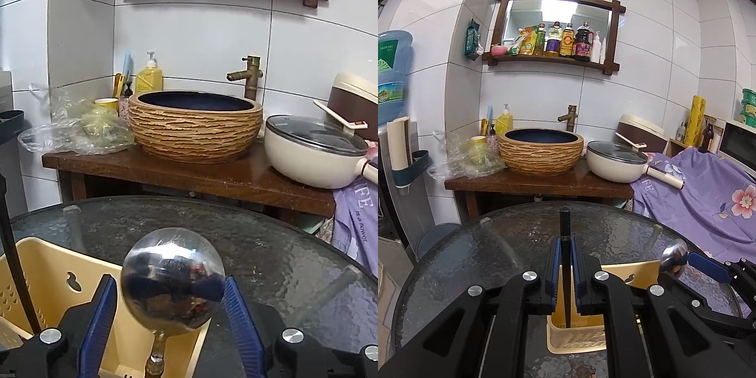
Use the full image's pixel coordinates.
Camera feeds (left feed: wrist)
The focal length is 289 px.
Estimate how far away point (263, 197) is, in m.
0.64
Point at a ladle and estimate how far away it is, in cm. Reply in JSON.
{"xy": [173, 282], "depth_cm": 11.0}
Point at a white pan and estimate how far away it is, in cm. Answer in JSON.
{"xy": [316, 150], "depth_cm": 56.5}
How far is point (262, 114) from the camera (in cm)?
72.2
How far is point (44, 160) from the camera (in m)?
0.78
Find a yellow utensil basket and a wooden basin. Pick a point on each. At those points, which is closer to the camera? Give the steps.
Yellow utensil basket: at (50, 275), depth ≈ 20.3 cm
Wooden basin: at (195, 125), depth ≈ 64.5 cm
Compare the depths: 20.3 < 64.5
Answer: yellow utensil basket
